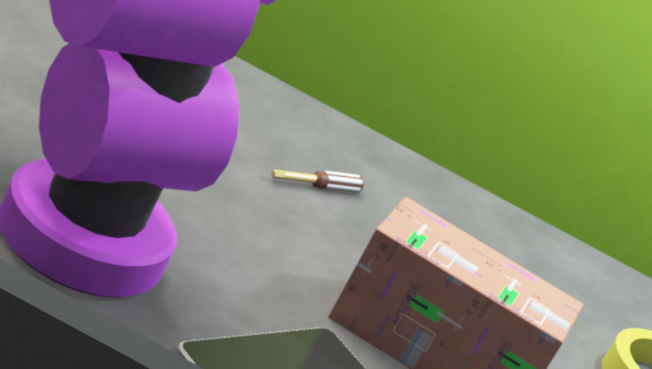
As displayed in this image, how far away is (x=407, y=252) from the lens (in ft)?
4.341

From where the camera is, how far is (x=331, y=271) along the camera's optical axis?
1424mm

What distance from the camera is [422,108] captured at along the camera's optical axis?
1.894 metres

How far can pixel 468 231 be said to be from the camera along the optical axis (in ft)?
5.209

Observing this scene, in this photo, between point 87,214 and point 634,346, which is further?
point 634,346

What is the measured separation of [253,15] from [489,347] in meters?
0.321

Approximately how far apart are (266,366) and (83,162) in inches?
7.55

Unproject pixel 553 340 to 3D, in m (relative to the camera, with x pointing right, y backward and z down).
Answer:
(0.163, -1.307, 0.112)

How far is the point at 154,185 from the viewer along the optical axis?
4.090ft

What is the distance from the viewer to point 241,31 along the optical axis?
1.169 metres

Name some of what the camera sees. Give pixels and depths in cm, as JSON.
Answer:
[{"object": "screwdriver", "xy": [324, 180], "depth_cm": 152.4}]

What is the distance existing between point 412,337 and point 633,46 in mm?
589

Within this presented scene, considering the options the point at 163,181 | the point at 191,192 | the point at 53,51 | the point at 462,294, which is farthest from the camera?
the point at 53,51

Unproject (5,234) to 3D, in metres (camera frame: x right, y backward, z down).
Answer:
(-0.220, -1.255, 0.034)

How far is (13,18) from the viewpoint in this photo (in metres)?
1.547

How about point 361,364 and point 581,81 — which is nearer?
point 361,364

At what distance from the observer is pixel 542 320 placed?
131.9 cm

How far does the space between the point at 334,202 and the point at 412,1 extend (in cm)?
39.5
